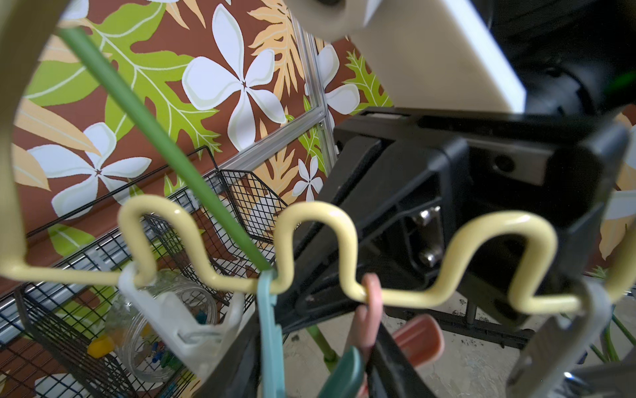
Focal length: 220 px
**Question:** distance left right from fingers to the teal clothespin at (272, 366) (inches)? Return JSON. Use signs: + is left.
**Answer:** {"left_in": 0.5}

